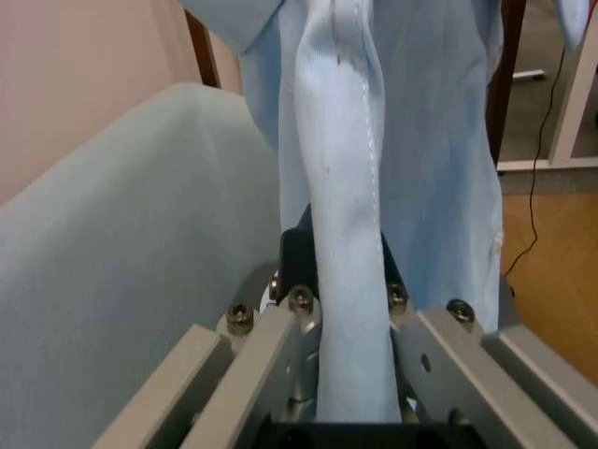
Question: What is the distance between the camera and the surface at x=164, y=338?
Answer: Depth: 520mm.

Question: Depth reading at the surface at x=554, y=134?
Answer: The depth is 1479mm.

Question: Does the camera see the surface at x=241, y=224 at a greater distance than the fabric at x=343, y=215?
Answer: Yes

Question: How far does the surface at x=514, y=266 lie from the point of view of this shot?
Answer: Close to 1117mm.

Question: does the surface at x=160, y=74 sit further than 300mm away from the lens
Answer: Yes

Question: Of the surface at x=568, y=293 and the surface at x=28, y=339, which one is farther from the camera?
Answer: That's the surface at x=568, y=293.

